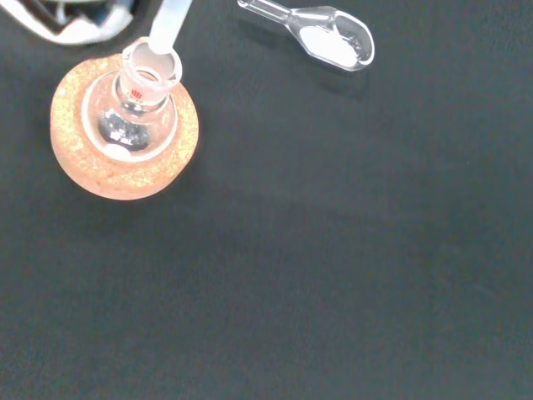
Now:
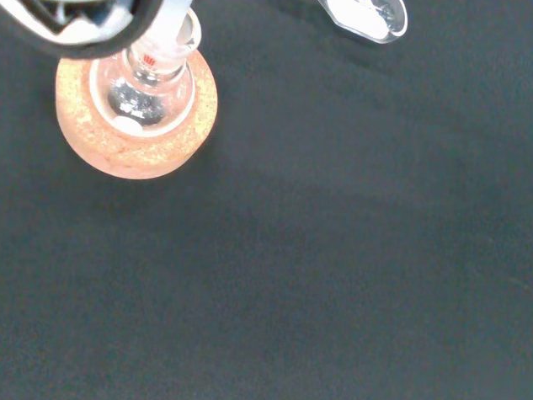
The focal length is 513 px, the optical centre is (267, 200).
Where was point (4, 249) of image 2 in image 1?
[4, 266]
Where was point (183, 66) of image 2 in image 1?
[166, 98]
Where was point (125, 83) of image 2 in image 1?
[113, 114]
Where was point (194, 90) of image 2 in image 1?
[177, 119]
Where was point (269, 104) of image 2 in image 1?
[247, 129]
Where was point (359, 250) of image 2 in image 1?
[333, 261]
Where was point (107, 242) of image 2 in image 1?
[98, 257]
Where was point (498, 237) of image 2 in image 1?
[463, 248]
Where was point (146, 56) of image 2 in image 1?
[133, 91]
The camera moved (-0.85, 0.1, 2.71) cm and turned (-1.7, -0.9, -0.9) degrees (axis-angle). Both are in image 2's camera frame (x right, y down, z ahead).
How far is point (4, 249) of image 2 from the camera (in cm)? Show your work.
Same point in image 1: (4, 266)
Lens distortion: small
Corrected for the turn = (4, 266) rotated by (1.7, 0.9, 0.9) degrees = (14, 246)
Shift in x = 14 − 4 = 10 px
Pixels from centre = 14 − 267 = -253 px
Depth = (focal length × move right − pixels from centre × move ahead) / shift = (513 × (-0.85) − (-253) × 2.71) / 10 = (-436.05 − (-685.63)) / 10 = 249.58 / 10 = 25.0 cm
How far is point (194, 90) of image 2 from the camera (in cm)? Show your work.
Same point in image 1: (177, 119)
Lens distortion: small
Corrected for the turn = (177, 119) rotated by (1.7, 0.9, 0.9) degrees = (186, 102)
Shift in y = 102 − 90 = 12 px
Pixels from centre = 102 − 200 = -98 px
Depth = (focal length × move down − pixels from centre × move ahead) / shift = (513 × 0.1 − (-98) × 2.71) / 12 = (51.3 − (-265.58)) / 12 = 316.88 / 12 = 26.4 cm
